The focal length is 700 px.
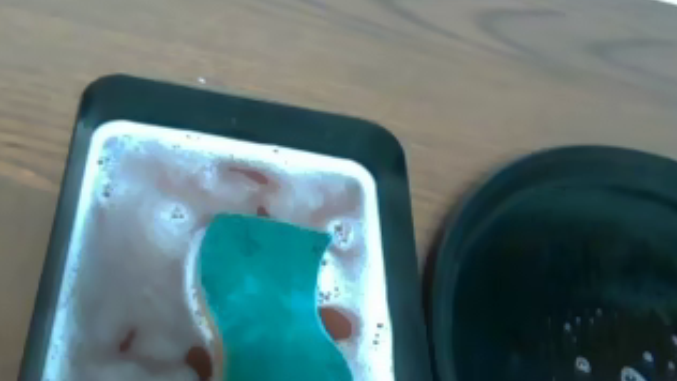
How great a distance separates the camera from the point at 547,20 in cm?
64.6

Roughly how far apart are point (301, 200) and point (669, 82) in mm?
396

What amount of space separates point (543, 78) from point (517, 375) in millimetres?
280

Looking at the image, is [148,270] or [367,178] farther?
[367,178]

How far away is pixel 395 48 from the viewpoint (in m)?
0.55

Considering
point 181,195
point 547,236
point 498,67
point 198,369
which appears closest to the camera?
point 198,369

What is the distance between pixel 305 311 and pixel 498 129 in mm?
249

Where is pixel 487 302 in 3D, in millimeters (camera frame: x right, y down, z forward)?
(87, 68, 422)

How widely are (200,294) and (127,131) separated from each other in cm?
11.4

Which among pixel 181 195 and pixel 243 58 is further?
pixel 243 58

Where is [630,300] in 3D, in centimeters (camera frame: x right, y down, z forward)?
(18.6, 7.2, 46.4)

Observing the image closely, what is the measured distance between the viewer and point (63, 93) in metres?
0.42

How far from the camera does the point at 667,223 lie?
1.716 ft

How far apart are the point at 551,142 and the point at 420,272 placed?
0.606ft

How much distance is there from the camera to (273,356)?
32.5cm

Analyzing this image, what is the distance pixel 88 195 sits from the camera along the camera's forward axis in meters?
0.37

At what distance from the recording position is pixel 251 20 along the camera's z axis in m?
0.52

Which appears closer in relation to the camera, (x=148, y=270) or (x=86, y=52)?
(x=148, y=270)

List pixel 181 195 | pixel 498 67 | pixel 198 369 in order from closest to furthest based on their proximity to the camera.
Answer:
1. pixel 198 369
2. pixel 181 195
3. pixel 498 67

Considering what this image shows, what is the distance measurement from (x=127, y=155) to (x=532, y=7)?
0.41m

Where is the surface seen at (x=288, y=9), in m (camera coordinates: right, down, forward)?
(-0.040, -0.135, 0.542)

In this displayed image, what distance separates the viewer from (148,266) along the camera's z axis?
357 millimetres

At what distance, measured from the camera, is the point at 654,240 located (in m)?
0.51
